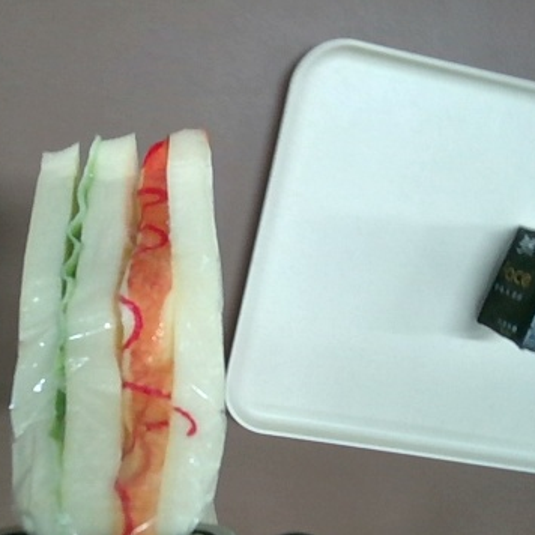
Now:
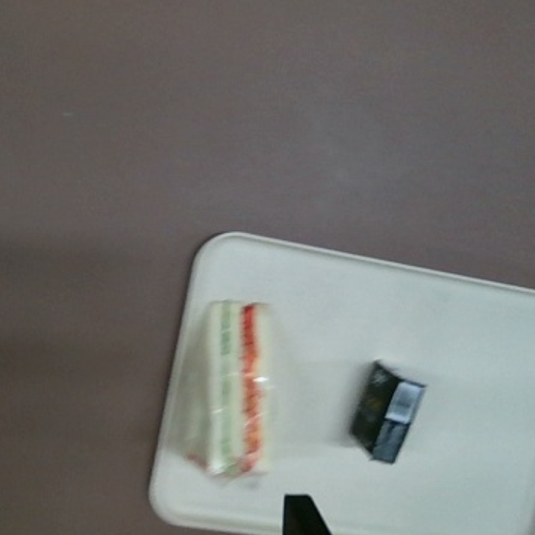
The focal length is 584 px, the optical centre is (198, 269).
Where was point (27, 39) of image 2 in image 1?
out of view
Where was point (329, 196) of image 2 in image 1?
out of view
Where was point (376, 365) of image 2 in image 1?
[519, 231]
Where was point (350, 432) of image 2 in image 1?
[478, 319]
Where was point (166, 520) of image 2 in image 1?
[242, 426]
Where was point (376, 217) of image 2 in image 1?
[534, 25]
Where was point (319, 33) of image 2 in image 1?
out of view
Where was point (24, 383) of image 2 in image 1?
hidden
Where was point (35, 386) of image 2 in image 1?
hidden
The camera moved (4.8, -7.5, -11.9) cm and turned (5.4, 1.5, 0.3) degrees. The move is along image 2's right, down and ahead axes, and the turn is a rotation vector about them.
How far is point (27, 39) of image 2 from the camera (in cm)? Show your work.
Same point in image 1: out of view, so can't triangulate
Depth by eye ~ 46.2 cm
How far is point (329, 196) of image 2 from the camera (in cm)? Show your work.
Same point in image 1: out of view, so can't triangulate
Depth by eye ~ 49.8 cm
